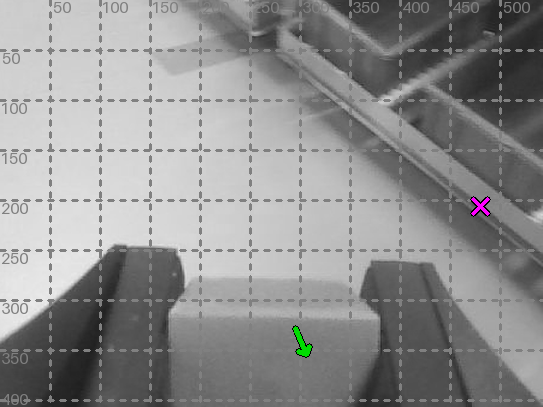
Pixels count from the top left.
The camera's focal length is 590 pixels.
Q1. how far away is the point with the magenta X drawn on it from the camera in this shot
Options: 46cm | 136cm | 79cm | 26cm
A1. 136cm

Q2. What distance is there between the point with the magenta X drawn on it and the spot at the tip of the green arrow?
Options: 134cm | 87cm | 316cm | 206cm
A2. 134cm

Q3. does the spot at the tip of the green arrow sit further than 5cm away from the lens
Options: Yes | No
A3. Yes

